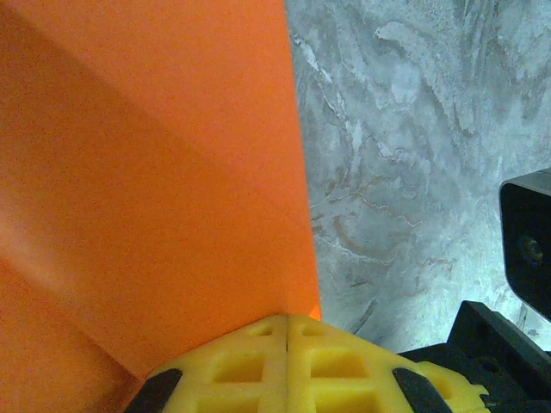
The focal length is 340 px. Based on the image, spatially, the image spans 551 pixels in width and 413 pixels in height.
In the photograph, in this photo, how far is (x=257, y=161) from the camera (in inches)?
2.99

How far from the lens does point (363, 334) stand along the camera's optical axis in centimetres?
13.6

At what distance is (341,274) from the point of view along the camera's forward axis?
0.115 metres

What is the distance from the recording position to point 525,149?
1.037 feet

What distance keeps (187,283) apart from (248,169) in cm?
2.7

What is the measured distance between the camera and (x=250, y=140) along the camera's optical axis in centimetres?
7.3

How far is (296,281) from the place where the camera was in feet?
0.307

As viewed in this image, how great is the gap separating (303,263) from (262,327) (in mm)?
22

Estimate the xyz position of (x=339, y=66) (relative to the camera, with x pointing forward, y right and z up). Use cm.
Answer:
(9.6, 1.7, 4.0)

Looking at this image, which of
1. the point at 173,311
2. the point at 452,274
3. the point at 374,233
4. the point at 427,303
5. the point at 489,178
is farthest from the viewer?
the point at 489,178

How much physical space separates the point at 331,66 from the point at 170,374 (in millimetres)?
84

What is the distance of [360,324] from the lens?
0.434 feet

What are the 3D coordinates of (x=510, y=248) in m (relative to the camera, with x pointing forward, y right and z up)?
(0.109, 0.075, -0.013)

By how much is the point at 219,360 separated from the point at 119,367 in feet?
0.062

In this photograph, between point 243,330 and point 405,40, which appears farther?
point 405,40

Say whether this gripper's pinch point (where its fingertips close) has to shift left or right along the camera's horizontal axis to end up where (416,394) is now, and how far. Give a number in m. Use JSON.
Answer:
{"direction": "right", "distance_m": 0.021}

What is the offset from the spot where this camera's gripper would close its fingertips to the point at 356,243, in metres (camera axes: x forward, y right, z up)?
(0.026, 0.026, 0.022)

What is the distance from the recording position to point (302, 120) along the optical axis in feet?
0.290

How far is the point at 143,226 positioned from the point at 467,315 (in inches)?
5.34

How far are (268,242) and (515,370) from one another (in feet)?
0.319

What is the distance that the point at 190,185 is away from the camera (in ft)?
0.212

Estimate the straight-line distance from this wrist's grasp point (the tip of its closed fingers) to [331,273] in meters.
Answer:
0.027

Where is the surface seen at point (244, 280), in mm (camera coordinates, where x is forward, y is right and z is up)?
(79, -8, -17)

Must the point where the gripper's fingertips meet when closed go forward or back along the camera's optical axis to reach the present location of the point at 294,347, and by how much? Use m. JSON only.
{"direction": "back", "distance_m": 0.022}

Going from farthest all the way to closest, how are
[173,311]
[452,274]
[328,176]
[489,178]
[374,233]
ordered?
[489,178]
[452,274]
[374,233]
[328,176]
[173,311]

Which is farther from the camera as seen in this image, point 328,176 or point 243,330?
point 328,176

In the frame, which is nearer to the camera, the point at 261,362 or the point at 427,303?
the point at 261,362
